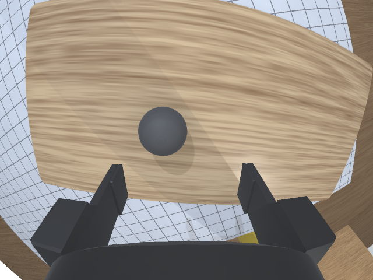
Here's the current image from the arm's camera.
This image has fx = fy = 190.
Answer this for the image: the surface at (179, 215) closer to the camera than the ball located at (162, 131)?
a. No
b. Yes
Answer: a
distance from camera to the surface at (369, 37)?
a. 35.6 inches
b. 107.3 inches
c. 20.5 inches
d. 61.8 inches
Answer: a
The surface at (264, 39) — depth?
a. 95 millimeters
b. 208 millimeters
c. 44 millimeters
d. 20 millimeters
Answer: b
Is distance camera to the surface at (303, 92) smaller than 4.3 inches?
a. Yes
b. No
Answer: b
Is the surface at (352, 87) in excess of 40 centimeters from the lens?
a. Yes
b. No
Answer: b
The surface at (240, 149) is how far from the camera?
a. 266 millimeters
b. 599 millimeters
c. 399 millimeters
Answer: a
